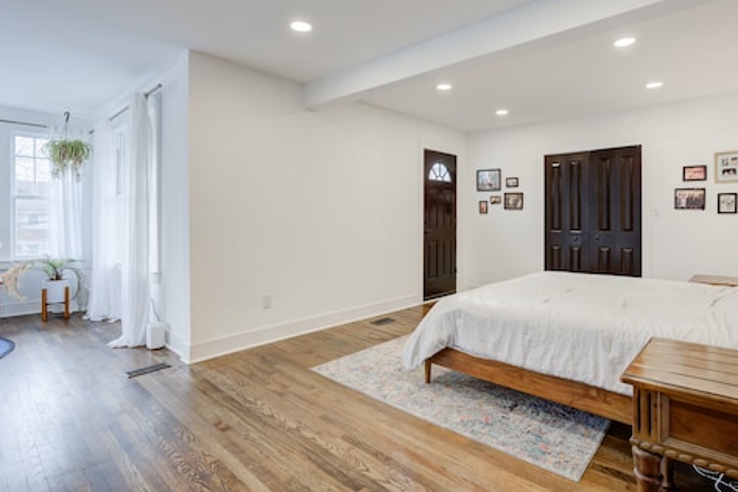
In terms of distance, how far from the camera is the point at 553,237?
5436mm

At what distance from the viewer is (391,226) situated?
5257 mm

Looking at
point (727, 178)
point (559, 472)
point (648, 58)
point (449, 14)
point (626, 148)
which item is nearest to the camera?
point (559, 472)

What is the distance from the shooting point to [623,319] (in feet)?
6.77

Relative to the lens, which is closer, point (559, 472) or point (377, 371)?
point (559, 472)

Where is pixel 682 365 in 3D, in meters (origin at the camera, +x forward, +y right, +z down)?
(1.44, 1.23, 0.46)

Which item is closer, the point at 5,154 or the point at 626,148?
the point at 626,148

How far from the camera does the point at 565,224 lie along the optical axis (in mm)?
5286

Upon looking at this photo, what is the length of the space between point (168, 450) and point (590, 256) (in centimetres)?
505

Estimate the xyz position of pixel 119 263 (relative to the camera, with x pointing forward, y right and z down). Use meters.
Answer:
(4.99, -2.90, 0.19)

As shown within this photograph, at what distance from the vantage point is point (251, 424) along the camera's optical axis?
2.55m

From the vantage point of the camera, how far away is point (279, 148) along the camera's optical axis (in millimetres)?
4071

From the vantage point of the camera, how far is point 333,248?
4.62m

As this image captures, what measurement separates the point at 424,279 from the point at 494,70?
3131mm

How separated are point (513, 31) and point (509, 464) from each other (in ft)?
8.53

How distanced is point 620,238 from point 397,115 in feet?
11.1

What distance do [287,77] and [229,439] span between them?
3252mm

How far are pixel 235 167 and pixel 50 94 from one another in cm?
286

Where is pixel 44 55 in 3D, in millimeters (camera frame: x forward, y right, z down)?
(3686, -2824, -1700)

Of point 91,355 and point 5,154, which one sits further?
point 5,154

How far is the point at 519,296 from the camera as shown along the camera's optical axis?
2738 millimetres

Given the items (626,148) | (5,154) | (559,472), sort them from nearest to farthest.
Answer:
(559,472) → (626,148) → (5,154)

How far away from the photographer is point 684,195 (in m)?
4.25
